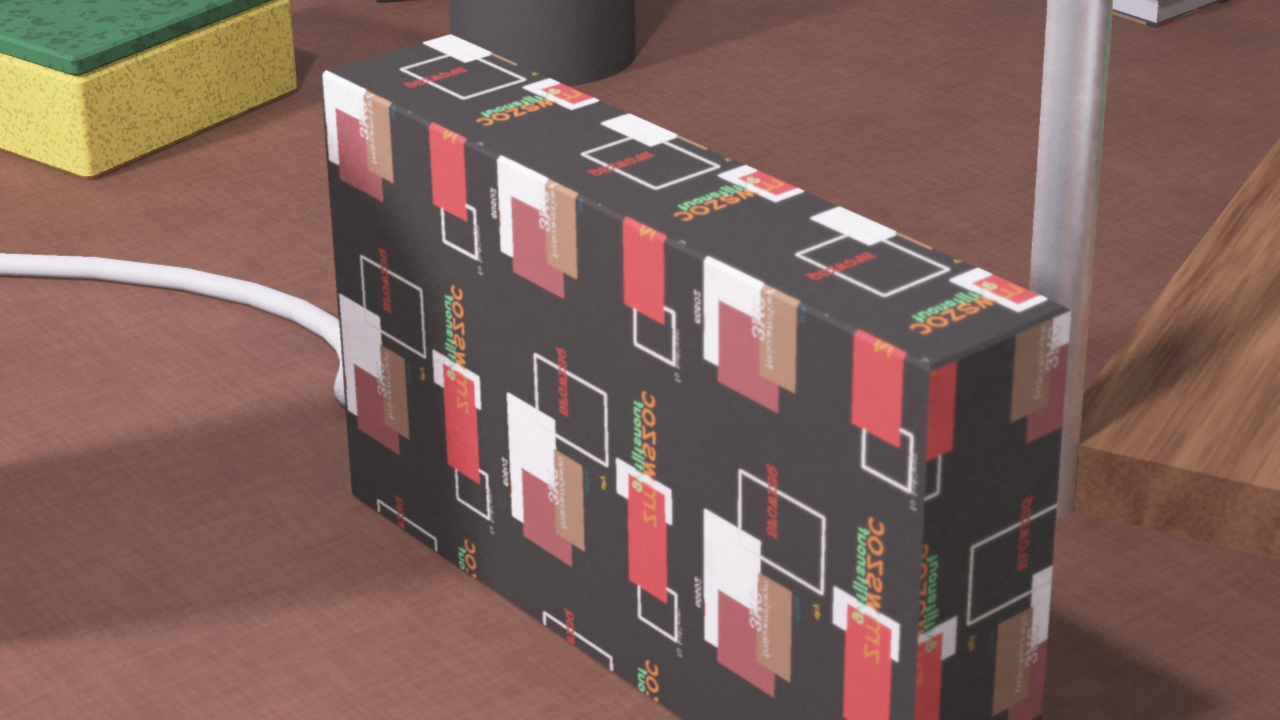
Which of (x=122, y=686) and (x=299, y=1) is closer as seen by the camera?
(x=122, y=686)

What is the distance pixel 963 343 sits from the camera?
1.389ft

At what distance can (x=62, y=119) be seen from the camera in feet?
2.435

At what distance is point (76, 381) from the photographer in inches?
25.10

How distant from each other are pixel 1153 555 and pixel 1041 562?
11.1 cm

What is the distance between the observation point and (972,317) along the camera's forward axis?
1.417 feet

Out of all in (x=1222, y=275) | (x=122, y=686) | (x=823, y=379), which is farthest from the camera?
(x=1222, y=275)

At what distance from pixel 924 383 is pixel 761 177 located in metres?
0.081

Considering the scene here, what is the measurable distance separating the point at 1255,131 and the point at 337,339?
296 mm

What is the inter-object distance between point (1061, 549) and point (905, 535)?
5.38 inches

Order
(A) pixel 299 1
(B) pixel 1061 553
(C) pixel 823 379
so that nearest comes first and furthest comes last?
(C) pixel 823 379, (B) pixel 1061 553, (A) pixel 299 1

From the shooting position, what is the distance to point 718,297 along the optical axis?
1.490 ft

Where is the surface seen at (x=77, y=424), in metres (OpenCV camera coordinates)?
(-0.136, 0.016, 0.618)

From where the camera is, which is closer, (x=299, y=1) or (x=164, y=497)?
(x=164, y=497)

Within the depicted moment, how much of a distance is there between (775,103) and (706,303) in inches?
13.61

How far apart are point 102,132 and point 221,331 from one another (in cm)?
11.3

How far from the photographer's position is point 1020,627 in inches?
18.08

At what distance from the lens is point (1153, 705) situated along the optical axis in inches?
20.06

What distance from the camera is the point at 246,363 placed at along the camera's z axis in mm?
645

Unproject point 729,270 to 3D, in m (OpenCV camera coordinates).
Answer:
(0.016, -0.016, 0.450)

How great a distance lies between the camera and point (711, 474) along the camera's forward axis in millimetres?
473

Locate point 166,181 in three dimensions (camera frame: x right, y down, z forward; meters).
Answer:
(-0.138, -0.052, 0.747)

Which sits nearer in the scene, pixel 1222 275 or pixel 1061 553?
pixel 1061 553
